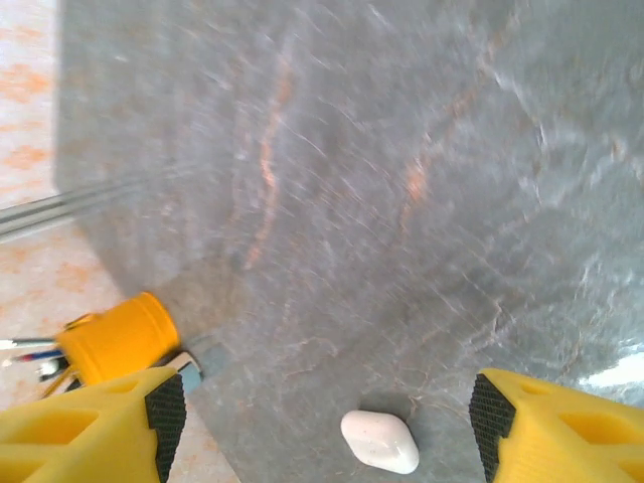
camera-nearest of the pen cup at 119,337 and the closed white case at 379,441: The closed white case.
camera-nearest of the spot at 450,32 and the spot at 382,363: The spot at 450,32.
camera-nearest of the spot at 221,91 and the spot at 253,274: The spot at 221,91.
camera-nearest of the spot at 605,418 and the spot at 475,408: The spot at 605,418.
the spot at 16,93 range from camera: 17.3 inches.
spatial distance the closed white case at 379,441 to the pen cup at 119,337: 13.5 inches.
